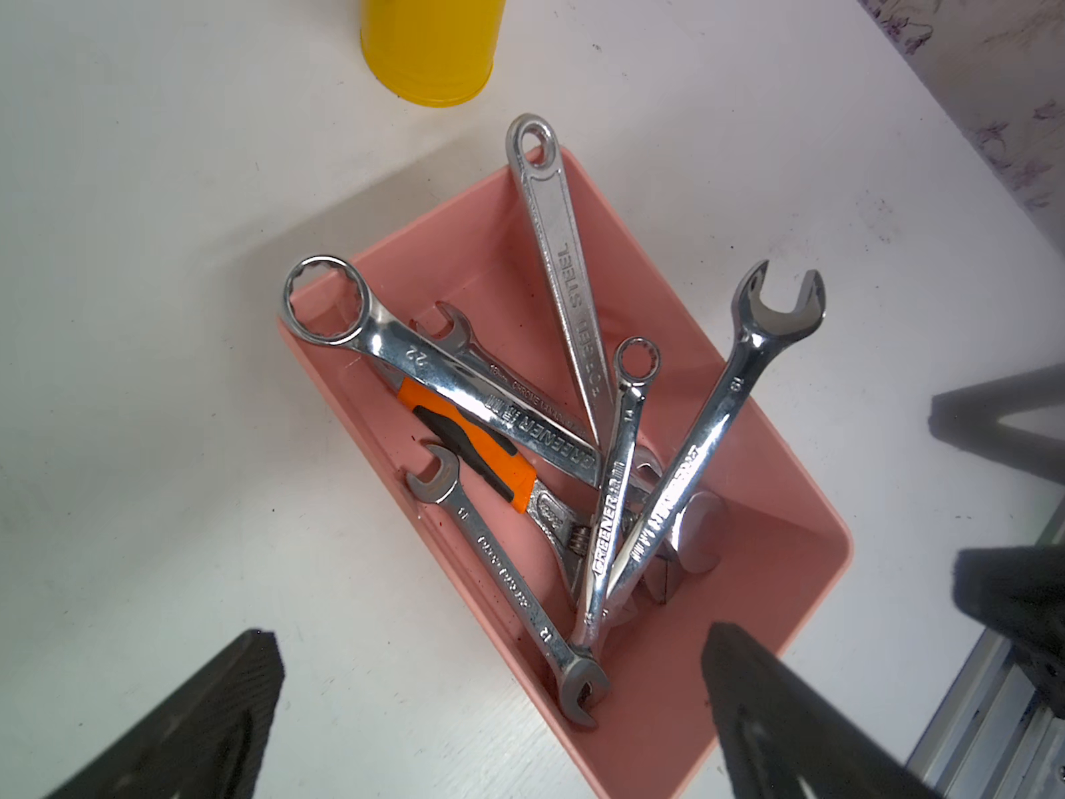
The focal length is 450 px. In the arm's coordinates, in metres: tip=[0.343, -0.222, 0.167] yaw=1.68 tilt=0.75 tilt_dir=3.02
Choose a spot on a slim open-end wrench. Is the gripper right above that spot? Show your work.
Slim open-end wrench: pixel (579, 675)
Where the gripper would land: (451, 590)
Gap right in the image: about 0.071 m
Gap up in the image: about -0.047 m
Image right, in the arm's axes = (cos(yaw), sin(yaw)) = (cos(1.68), sin(1.68)) = (-0.109, 0.994)
Image up, in the arm's axes = (-sin(yaw), cos(yaw)) = (-0.994, -0.109)
Move = gap right * image right + gap up * image up = 0.071 * (-0.109, 0.994) + (-0.047) * (-0.994, -0.109) = (0.039, 0.076) m
New position = tip + move = (0.343, -0.222) + (0.039, 0.076) = (0.382, -0.146) m
Length of the move = sqrt(0.039^2 + 0.076^2) = 0.085 m
Lined up (within 0.02 m)? 0.085 >= 0.02, so no
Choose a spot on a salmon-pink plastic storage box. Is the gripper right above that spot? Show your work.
Salmon-pink plastic storage box: pixel (464, 256)
Where the gripper would land: (451, 590)
Gap right in the image: about 0.008 m
Gap up in the image: about 0.159 m
Image right, in the arm's axes = (cos(yaw), sin(yaw)) = (cos(1.68), sin(1.68)) = (-0.109, 0.994)
Image up, in the arm's axes = (-sin(yaw), cos(yaw)) = (-0.994, -0.109)
Move = gap right * image right + gap up * image up = 0.008 * (-0.109, 0.994) + 0.159 * (-0.994, -0.109) = (-0.159, -0.009) m
New position = tip + move = (0.343, -0.222) + (-0.159, -0.009) = (0.184, -0.231) m
Length of the move = sqrt((-0.159)^2 + (-0.009)^2) = 0.159 m
Lined up (within 0.02 m)? 0.159 >= 0.02, so no
